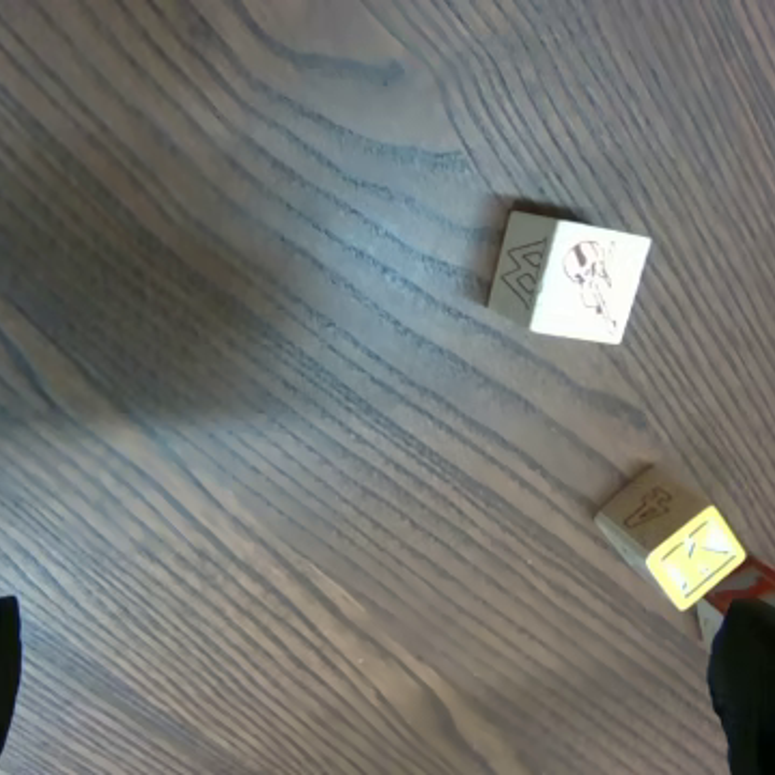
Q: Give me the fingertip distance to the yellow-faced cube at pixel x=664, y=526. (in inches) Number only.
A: 6.8
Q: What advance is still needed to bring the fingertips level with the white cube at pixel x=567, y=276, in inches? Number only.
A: 4.3
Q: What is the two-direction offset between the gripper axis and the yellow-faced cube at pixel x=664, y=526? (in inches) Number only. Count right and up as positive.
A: [4.2, -2.7]
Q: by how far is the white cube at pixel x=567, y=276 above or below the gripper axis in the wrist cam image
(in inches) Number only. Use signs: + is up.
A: 0.7
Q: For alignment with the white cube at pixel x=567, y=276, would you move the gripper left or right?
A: right
